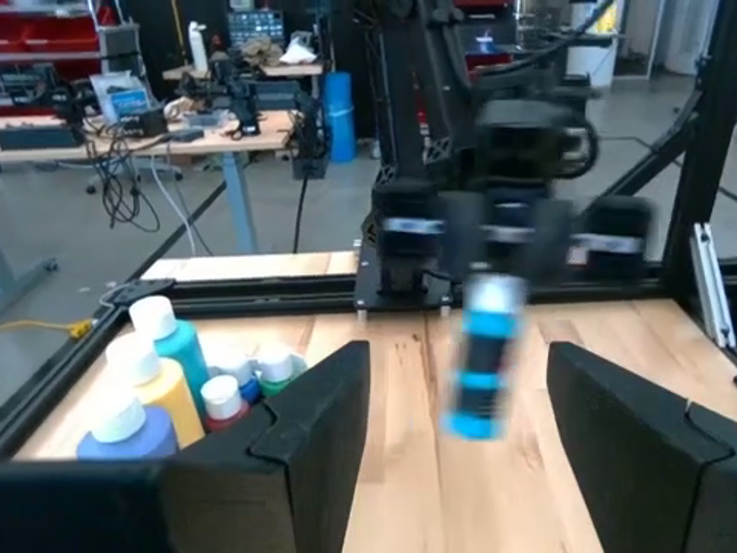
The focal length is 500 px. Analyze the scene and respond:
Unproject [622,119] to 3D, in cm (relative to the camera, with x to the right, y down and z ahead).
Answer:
(242.1, -150.2, 451.5)

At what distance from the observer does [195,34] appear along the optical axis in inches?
147.75

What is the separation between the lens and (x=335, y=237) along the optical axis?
296.0cm

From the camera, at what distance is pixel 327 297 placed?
0.68 meters

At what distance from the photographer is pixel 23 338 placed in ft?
7.42

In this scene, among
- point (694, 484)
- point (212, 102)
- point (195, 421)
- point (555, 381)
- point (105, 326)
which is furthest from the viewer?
point (212, 102)

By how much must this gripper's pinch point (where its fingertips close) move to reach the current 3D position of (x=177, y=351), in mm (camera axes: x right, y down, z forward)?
(-158, 34, 266)

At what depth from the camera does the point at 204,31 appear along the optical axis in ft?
12.88

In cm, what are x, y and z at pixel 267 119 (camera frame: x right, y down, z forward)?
(-40.5, -64.2, 208.0)

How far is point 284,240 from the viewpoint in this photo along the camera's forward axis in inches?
115.96

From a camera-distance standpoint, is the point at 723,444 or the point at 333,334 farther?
the point at 333,334

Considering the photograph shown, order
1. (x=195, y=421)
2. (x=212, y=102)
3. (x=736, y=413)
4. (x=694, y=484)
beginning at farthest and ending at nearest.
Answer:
(x=212, y=102) > (x=736, y=413) > (x=195, y=421) > (x=694, y=484)

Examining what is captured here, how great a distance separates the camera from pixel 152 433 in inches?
11.90

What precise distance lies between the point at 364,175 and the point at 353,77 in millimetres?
882

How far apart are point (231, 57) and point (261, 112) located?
279 millimetres

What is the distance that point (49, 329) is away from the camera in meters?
2.31

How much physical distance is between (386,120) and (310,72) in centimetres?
333.1

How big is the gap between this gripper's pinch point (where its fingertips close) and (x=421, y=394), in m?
0.41

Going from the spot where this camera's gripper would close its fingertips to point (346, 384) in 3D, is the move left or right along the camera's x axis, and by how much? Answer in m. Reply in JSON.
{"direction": "left", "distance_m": 0.025}

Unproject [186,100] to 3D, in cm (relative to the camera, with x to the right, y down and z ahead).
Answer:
(-76.5, -74.5, 219.1)

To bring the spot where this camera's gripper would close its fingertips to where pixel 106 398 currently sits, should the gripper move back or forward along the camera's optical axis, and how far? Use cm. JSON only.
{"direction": "forward", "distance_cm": 18.8}

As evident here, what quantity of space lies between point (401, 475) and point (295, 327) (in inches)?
10.46

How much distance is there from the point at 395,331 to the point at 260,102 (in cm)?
171.4

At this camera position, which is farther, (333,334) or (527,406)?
(333,334)

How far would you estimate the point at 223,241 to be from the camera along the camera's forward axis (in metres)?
3.02

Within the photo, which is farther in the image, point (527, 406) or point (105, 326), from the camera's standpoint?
point (105, 326)

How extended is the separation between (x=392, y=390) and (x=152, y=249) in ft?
9.19
